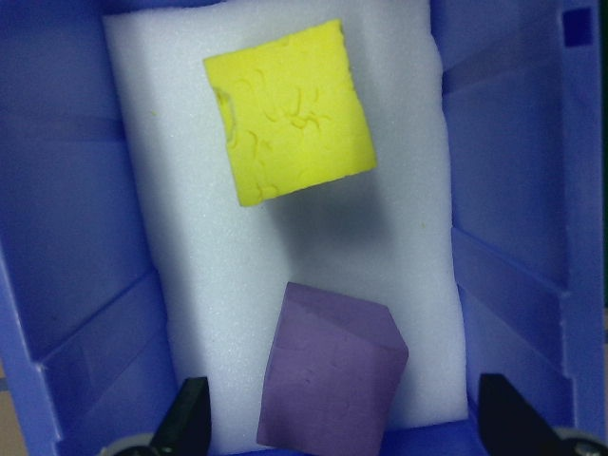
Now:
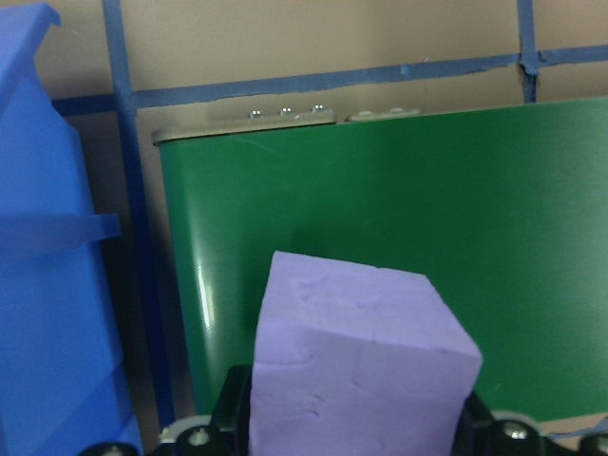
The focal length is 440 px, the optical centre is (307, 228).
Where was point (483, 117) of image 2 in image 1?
out of view
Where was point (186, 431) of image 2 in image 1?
on the gripper
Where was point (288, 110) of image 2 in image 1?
out of view
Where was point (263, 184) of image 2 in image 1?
out of view
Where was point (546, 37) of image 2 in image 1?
out of view
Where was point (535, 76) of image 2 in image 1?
out of view
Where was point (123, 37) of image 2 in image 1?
out of view
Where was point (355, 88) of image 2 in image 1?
out of view
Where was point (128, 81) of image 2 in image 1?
out of view
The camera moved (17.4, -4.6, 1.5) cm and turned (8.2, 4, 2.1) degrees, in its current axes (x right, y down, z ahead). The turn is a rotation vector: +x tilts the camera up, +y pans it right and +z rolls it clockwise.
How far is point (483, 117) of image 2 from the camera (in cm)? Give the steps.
In image 1: out of view, so can't triangulate
Estimated depth: about 19.7 cm
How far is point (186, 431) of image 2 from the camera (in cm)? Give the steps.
In image 1: it moves with the camera, so can't triangulate
Estimated depth: about 11.2 cm
